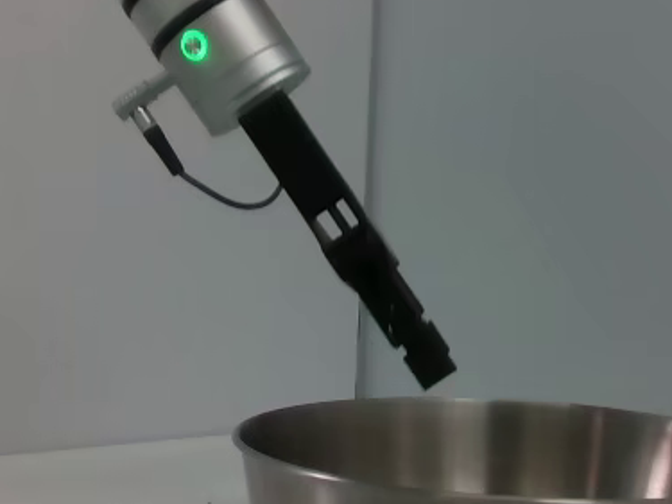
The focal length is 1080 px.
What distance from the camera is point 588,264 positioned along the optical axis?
31.72 inches

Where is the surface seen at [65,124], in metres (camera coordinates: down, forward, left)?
(-0.095, 0.827, 0.201)

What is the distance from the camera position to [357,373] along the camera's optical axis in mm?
1004

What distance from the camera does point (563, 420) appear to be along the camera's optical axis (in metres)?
0.495

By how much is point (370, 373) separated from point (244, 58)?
0.602 m

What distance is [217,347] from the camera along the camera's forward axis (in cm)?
91.7

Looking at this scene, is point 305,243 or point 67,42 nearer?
point 67,42

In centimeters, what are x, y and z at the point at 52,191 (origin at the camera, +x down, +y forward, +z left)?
(-4.5, 82.7, 21.1)

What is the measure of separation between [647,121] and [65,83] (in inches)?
16.85

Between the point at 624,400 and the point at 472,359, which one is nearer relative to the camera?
the point at 624,400

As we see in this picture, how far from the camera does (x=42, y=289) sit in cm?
83.0

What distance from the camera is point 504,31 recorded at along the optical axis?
0.869m

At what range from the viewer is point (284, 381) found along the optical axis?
95.8 centimetres

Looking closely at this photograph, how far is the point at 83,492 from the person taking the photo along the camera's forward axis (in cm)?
71.0

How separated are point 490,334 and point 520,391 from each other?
2.18 inches

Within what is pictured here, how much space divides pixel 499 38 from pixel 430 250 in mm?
190

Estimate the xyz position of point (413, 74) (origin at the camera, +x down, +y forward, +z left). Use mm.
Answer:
(-156, 954, -68)

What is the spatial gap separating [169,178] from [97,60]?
4.19 inches

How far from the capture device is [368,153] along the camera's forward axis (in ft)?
3.264

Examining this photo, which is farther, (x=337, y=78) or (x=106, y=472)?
(x=337, y=78)

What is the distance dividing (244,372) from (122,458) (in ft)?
0.482
